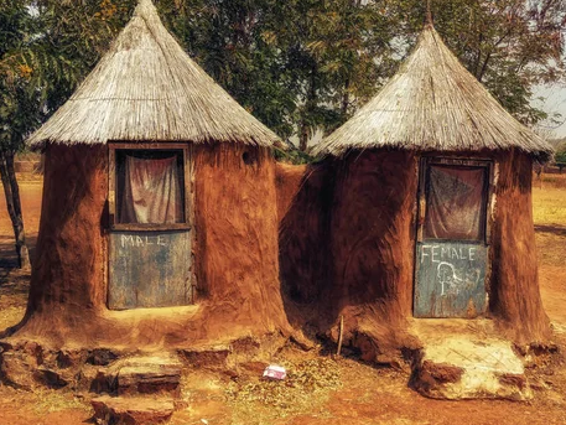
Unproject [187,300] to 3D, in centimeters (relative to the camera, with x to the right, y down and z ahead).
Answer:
(-111, 102, 731)

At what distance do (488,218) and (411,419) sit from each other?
2.71 metres

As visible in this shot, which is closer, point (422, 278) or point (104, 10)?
point (422, 278)

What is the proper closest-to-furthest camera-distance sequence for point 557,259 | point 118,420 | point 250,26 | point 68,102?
point 118,420, point 68,102, point 250,26, point 557,259

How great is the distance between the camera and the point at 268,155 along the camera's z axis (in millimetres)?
7801

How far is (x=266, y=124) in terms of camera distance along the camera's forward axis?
11968 millimetres

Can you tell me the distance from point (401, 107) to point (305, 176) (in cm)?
168

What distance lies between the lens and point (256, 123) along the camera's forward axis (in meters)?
7.61

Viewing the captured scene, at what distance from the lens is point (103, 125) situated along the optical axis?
6.74 meters

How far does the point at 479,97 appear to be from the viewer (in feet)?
26.1

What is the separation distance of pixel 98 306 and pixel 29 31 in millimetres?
5720

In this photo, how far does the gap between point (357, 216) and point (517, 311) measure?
2.26m

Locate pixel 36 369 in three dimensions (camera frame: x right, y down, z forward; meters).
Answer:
(-2.73, 1.74, 6.96)

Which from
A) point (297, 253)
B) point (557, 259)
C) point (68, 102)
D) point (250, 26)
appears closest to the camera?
point (68, 102)

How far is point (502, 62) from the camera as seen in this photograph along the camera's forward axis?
1719 cm

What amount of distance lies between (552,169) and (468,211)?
3979cm

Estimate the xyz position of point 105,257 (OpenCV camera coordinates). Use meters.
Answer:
(-1.99, 0.50, 7.07)

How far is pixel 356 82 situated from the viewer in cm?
1212

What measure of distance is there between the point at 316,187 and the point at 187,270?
227cm

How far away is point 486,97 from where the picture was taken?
8.04m

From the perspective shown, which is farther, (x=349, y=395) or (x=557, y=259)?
(x=557, y=259)

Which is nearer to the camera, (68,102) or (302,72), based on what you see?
(68,102)

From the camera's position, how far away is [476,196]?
7746 millimetres
